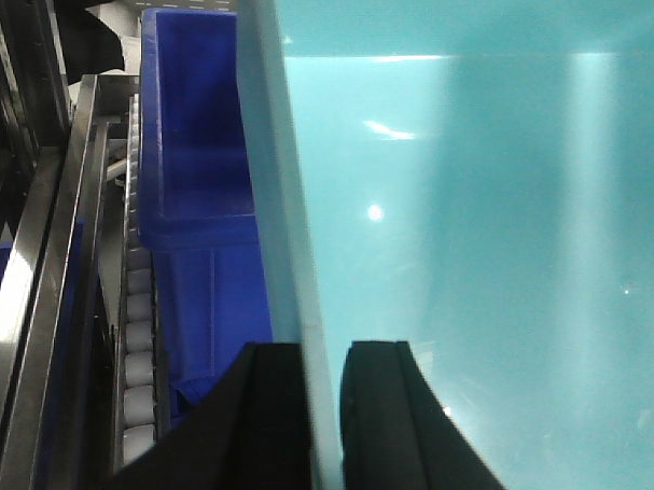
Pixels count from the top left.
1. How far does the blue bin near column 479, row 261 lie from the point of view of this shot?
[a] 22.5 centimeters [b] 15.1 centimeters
a
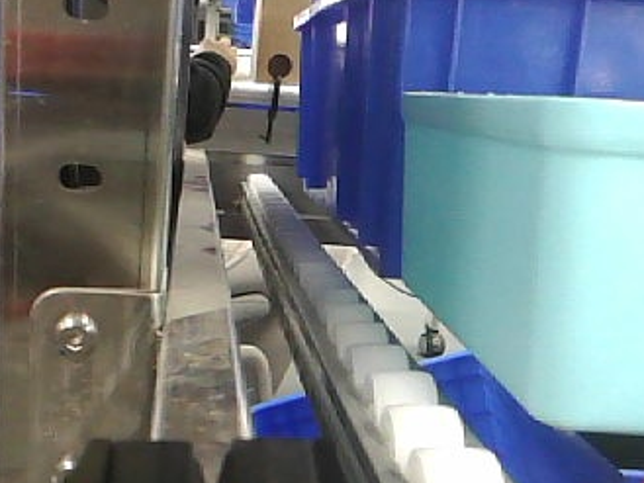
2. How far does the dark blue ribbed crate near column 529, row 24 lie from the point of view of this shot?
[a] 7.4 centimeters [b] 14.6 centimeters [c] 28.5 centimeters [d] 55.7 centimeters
d
